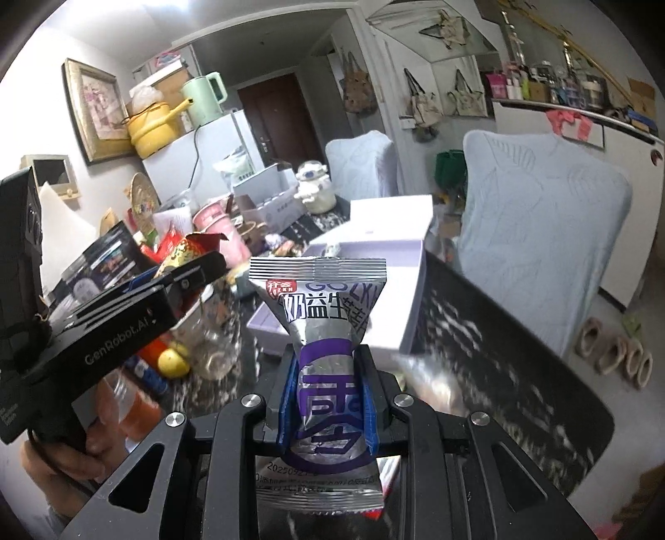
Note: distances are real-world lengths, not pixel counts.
The distance from pixel (414, 128) to pixel (408, 148) is 188 mm.
Looking at pixel (445, 200) and pixel (331, 337), the one further back is pixel (445, 200).
Seen from the camera, pixel (408, 148) lies further off than pixel (254, 227) by about 1172 mm.
The real-world distance between pixel (234, 141) and pixel (435, 386) is approximately 1128 mm.
Looking at pixel (414, 128) and pixel (435, 386), the camera sits closer to pixel (435, 386).
Pixel (234, 141) appears at a camera distance of 929 mm.
Pixel (254, 227) lies at a distance from pixel (331, 337) of about 612 mm.
